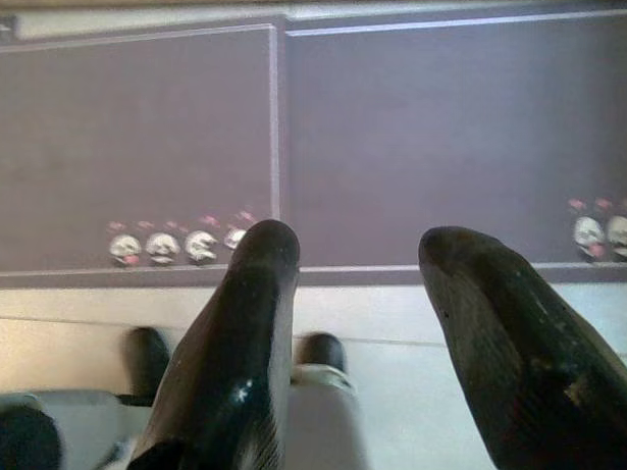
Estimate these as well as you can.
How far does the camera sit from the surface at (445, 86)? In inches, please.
25.9 inches
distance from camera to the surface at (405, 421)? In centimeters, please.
61.1 centimeters
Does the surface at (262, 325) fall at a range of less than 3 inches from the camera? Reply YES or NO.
YES
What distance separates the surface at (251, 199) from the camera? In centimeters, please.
66.5 centimeters
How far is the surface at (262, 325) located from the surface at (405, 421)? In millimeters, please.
627 millimeters
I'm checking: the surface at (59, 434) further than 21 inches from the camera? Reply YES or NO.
NO
